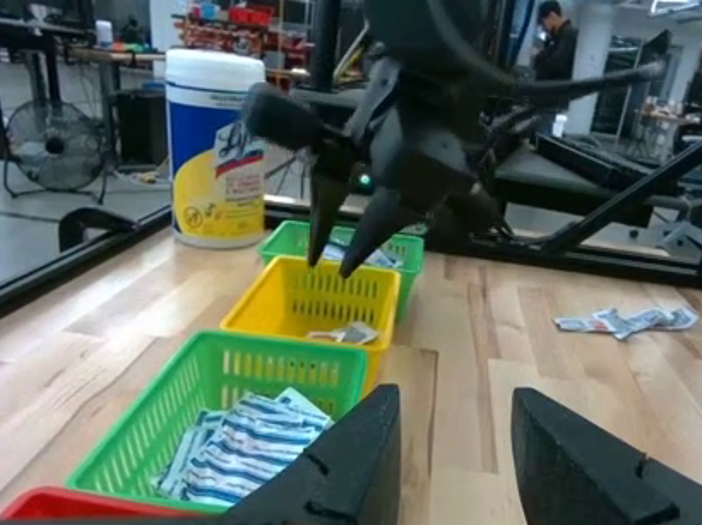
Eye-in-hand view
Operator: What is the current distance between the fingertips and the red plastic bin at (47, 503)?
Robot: Something like 20.6 cm.
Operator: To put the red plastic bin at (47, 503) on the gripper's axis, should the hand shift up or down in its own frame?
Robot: Move the gripper down.
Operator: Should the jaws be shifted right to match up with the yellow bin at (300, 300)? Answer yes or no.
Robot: no
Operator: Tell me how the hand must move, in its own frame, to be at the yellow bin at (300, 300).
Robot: Go 11.4 cm left, 10.9 cm down and 39.3 cm forward.
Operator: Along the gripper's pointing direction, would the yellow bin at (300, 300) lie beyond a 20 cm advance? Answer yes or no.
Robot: yes
